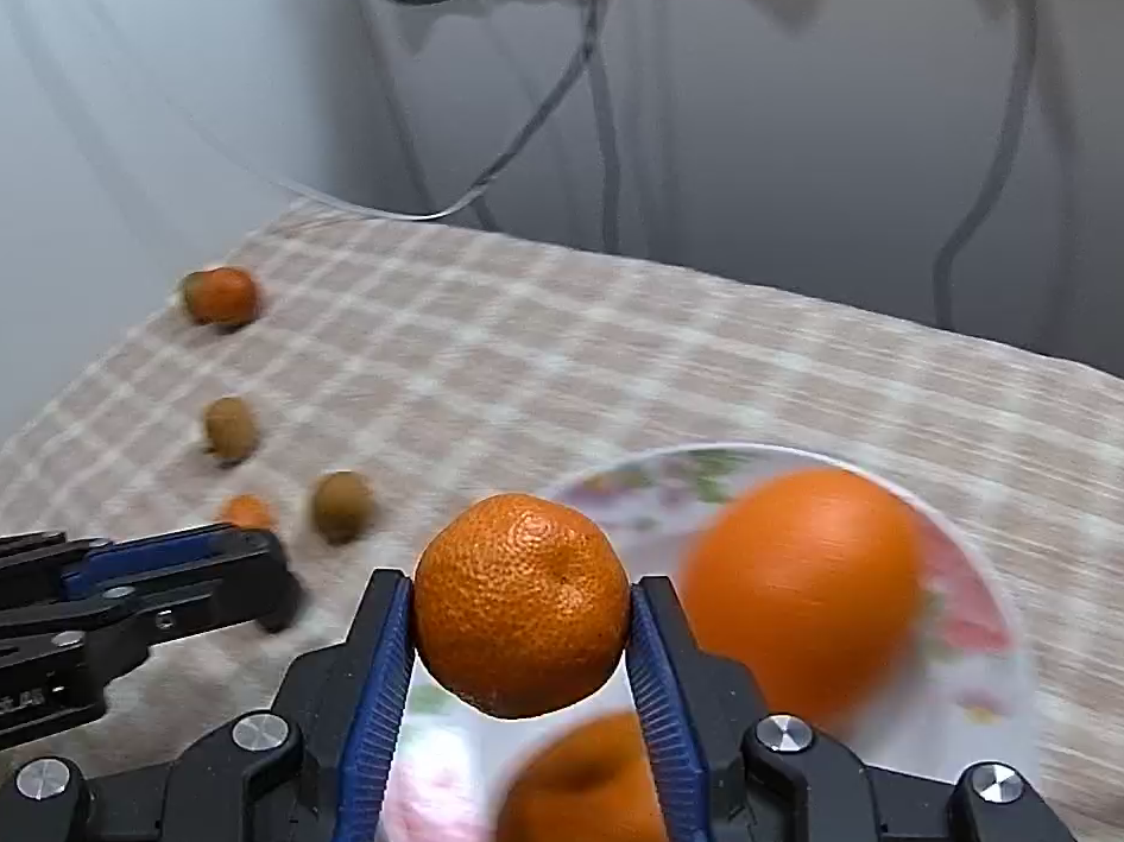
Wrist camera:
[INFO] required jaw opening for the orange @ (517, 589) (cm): 3
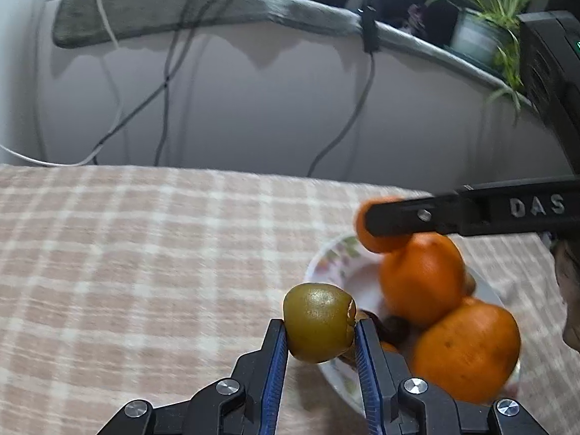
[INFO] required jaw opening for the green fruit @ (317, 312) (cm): 3
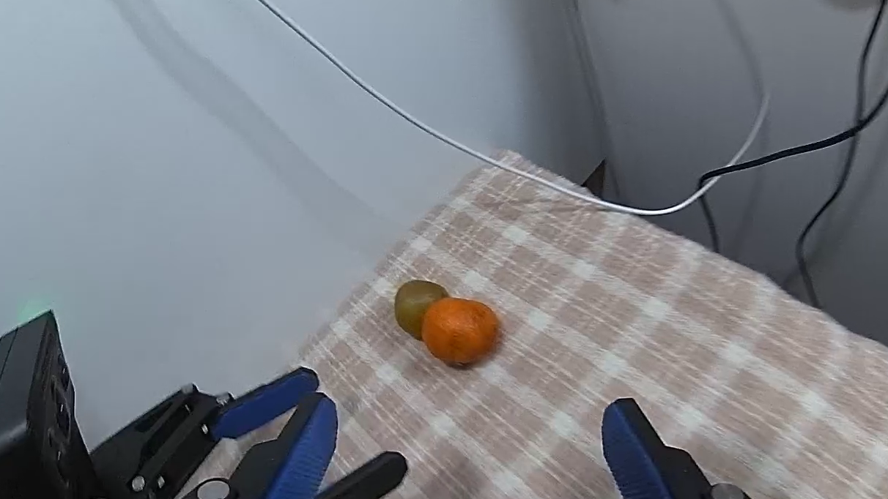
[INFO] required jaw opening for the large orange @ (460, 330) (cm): 4
